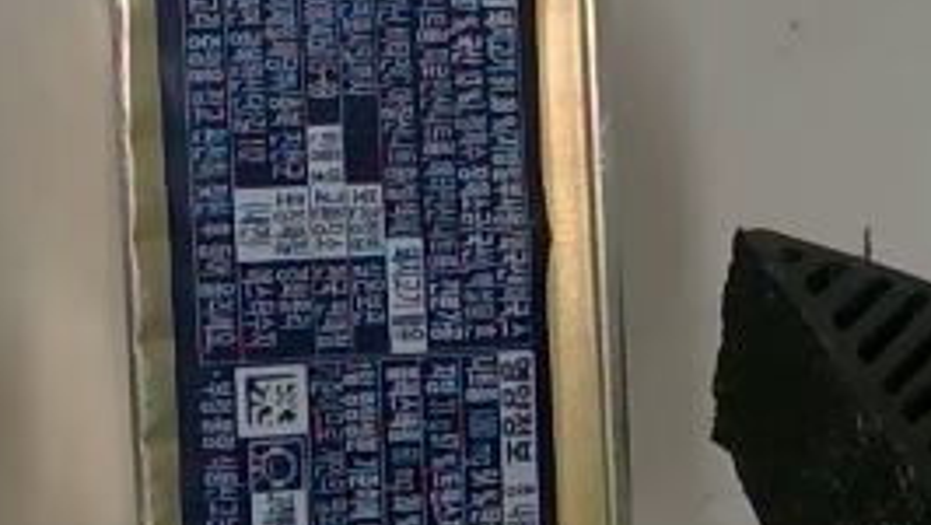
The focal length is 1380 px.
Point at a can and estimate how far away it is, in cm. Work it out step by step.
Location: (348, 281)
Opposite edges: (127, 284), (606, 258)
Span in the image = √((606 − 127)² + (284 − 258)²) = 480 px
True span ≈ 4.9 cm
Distance = focal length × true span ÷ span in the image = 1380 × 4.9 ÷ 480 = 14.1 cm
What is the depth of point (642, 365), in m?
0.20
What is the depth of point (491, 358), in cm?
14.2
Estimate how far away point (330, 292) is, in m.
0.14
